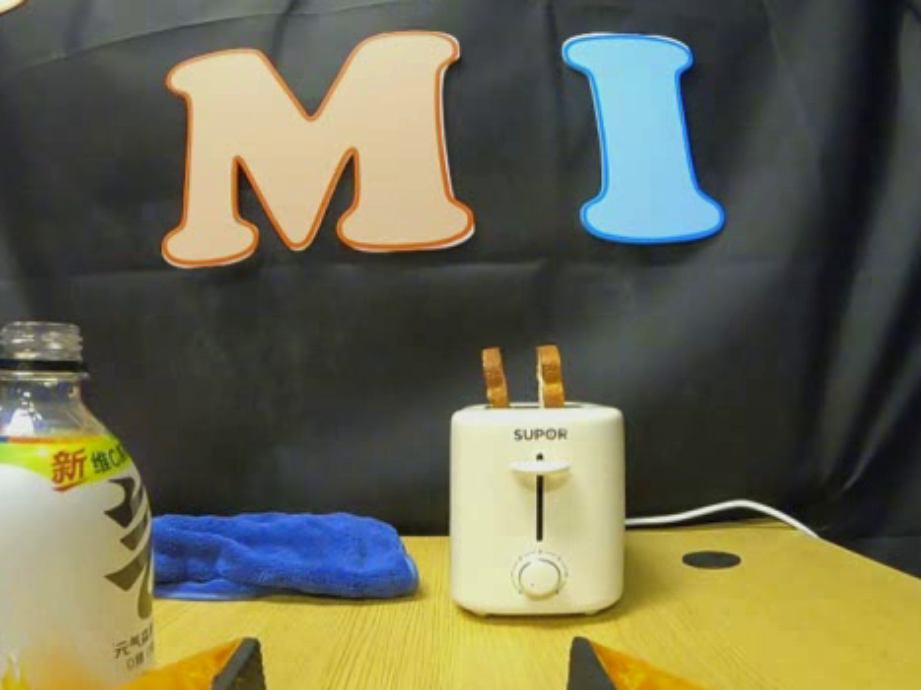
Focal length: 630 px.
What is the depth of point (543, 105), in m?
0.686
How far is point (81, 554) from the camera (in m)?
0.143
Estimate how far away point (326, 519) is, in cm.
53.0
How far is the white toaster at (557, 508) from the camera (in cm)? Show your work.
Actual span ~ 12.1 cm
Edges: (450, 508), (624, 508)
Span in pixels = 624 - 450 = 174 px
Distance = focal length * actual span / span in pixels = 630 * 12.1 / 174 = 43.8 cm
